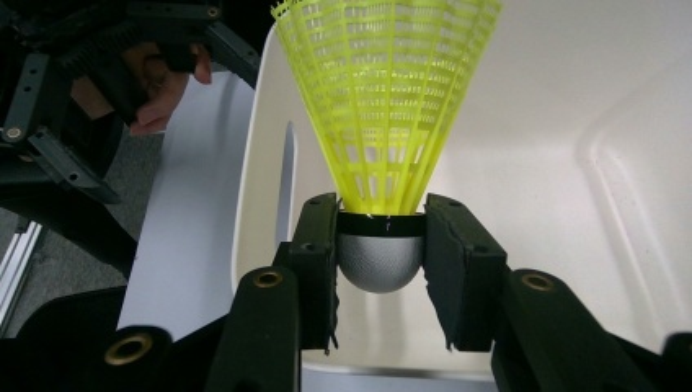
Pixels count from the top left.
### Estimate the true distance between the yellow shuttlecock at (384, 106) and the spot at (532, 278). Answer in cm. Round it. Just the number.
5

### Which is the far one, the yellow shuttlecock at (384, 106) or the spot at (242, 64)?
spot at (242, 64)

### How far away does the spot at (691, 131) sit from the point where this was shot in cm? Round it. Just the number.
22

